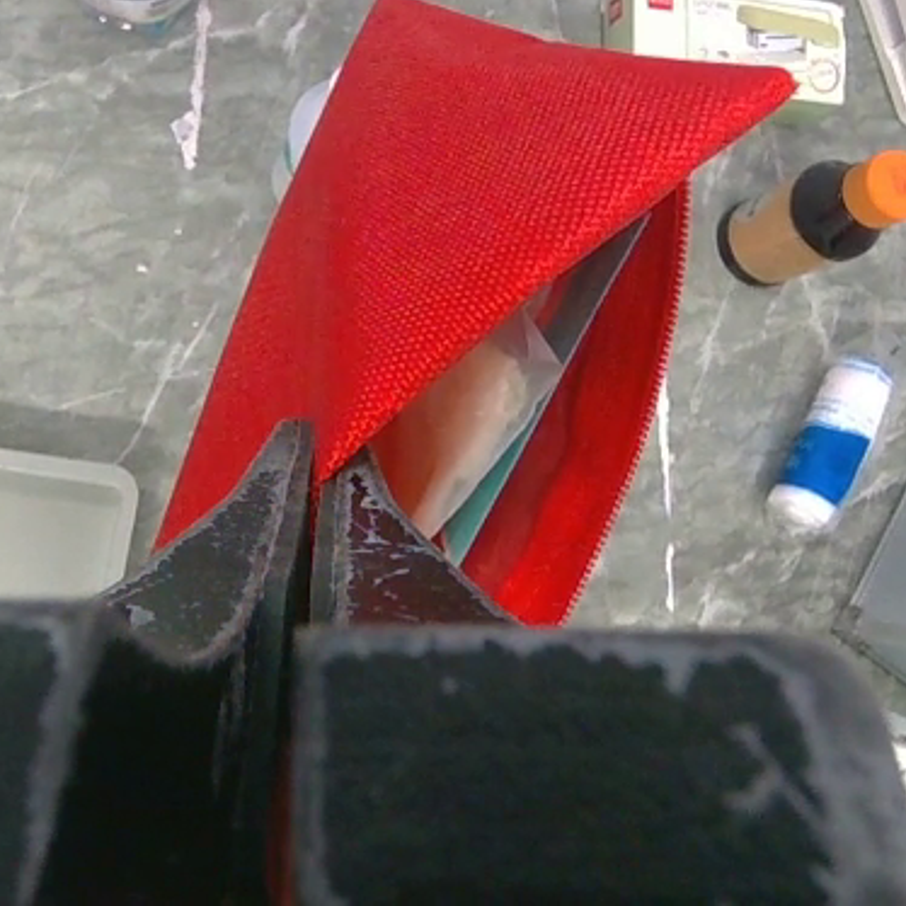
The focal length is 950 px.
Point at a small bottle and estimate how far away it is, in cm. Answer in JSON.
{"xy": [822, 216], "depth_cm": 40.1}
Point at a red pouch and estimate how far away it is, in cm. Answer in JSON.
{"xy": [483, 153], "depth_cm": 14.7}
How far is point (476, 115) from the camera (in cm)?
15.3
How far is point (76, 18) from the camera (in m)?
0.42
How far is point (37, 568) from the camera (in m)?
0.38
